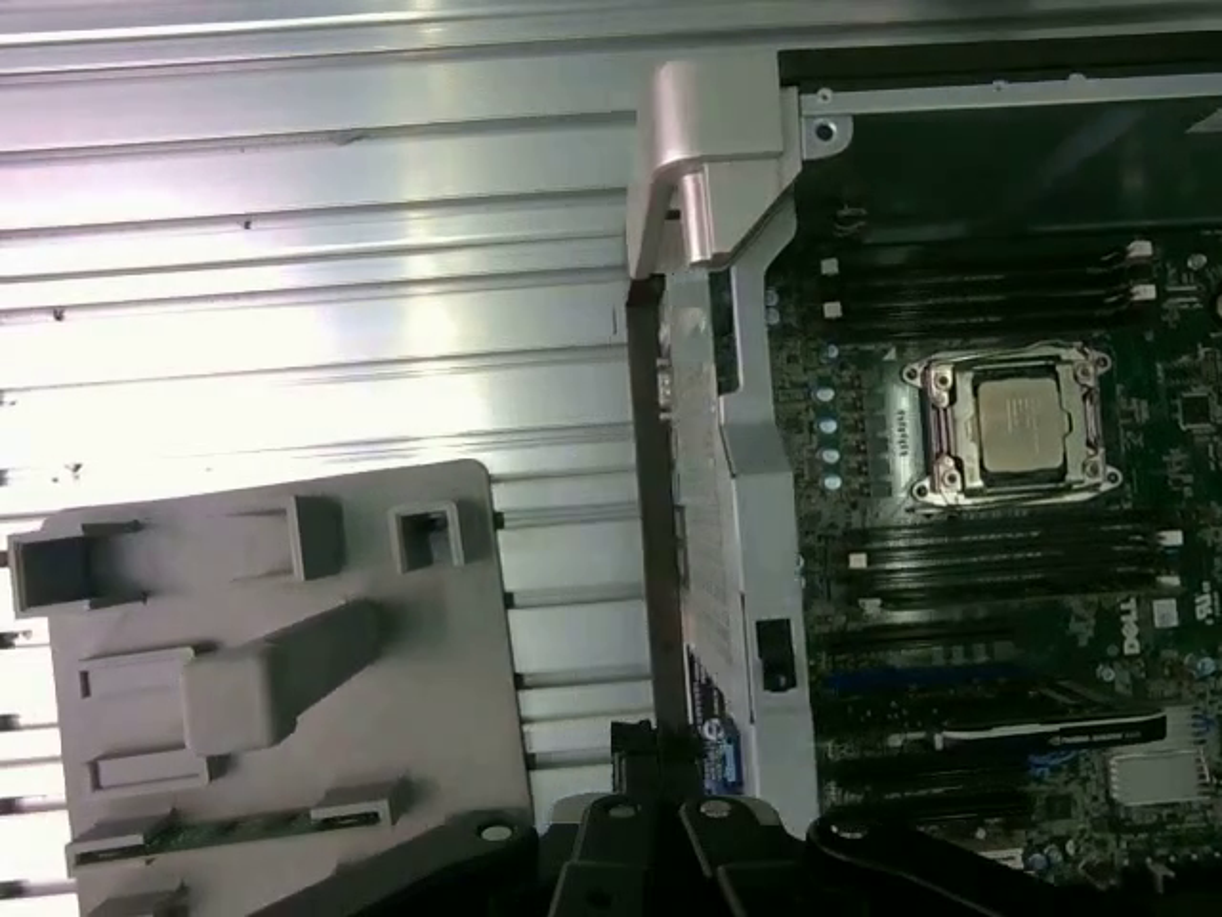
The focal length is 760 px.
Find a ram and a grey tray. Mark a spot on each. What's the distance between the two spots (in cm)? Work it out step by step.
Ram: pixel (251, 831), depth ≈ 34.8 cm
Grey tray: pixel (449, 633), depth ≈ 36.2 cm
Offset in the image plane ≈ 12.7 cm
Depth offset = 36.2 - 34.8 = 1.4 cm
Total distance = √(offset in the image plane² + depth offset²) = √(12.7² + 1.4²) = 12.8 cm
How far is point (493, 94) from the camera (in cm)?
37.8
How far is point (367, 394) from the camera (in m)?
0.372
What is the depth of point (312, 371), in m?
0.372
